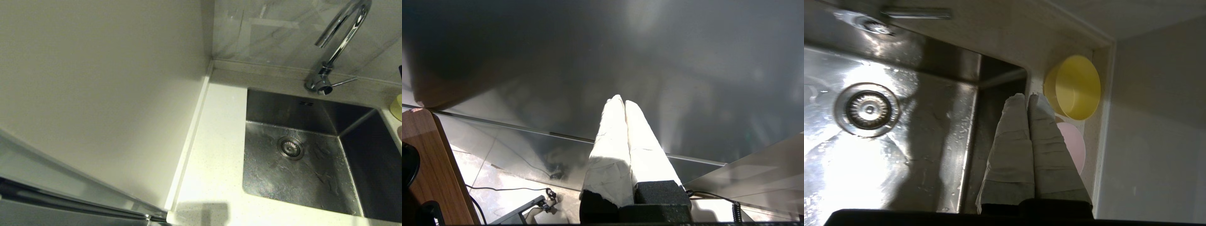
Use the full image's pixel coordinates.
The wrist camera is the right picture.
Prompt: Check if the spot at pixel (805,87) is closer to camera than the spot at pixel (967,208). Return a boolean.
Response: true

Prompt: Compute the depth of the spot at pixel (1050,92) in camera coordinates.
Response: around 15.1 inches

Prompt: Need depth of the spot at pixel (837,45) from the camera.
Response: around 14.7 inches

Prompt: Check whether the distance from the camera to the spot at pixel (864,55) exceeds 30 inches. Return a boolean.
Response: false

Prompt: Which is farther from the spot the photo was taken from, the spot at pixel (843,204) or the spot at pixel (883,24)?
Response: the spot at pixel (843,204)

Prompt: What's the 3D distance the spot at pixel (883,24) to the spot at pixel (805,87)?
Response: around 10.0 inches

Prompt: In three-dimensional space, how far apart are the spot at pixel (967,208) and the spot at pixel (864,55)?
Response: around 17.1 inches

